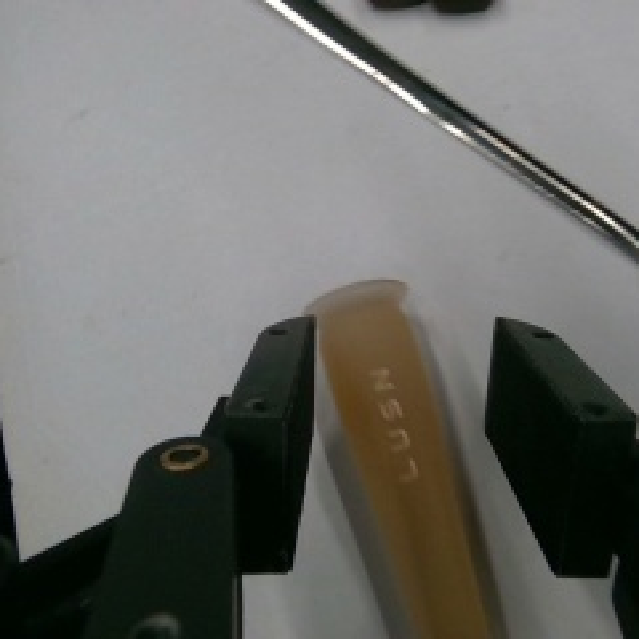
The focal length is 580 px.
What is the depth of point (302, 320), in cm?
9.6
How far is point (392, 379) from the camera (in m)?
0.09
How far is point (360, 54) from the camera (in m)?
0.14
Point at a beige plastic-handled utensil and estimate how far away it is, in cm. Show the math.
Location: (368, 342)
Opposite edges: (360, 476), (447, 452)
Apparent size = √((447 − 360)² + (476 − 452)²) = 90 px
True size ≈ 1.4 cm
Distance from the camera = focal length × true size ÷ apparent size = 580 × 1.4 ÷ 90 = 9.0 cm
